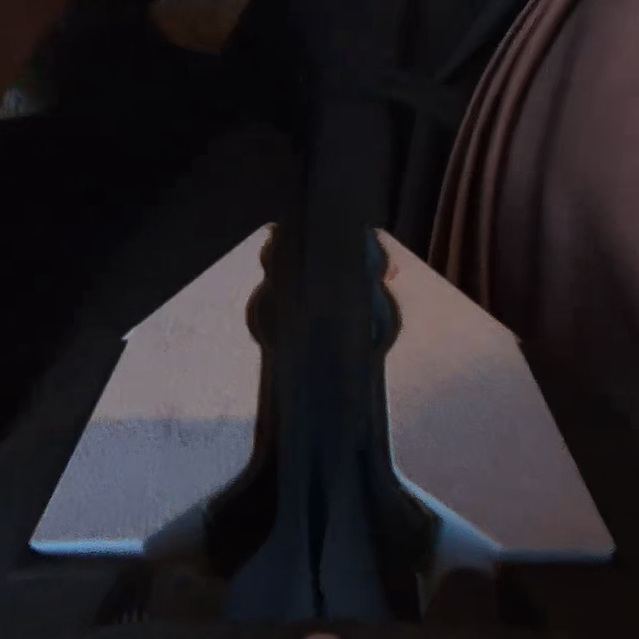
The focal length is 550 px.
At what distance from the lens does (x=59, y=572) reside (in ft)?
0.210

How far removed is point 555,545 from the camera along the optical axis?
66 millimetres

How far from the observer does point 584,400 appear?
0.273 ft

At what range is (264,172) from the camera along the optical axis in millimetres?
195

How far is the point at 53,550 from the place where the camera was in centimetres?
6.6

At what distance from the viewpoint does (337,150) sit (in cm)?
16.5

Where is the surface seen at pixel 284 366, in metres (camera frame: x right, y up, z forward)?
(-0.009, -0.012, 0.155)

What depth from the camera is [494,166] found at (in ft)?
0.550

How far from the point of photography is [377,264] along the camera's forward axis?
0.119 meters

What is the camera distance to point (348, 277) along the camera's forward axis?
0.155 meters
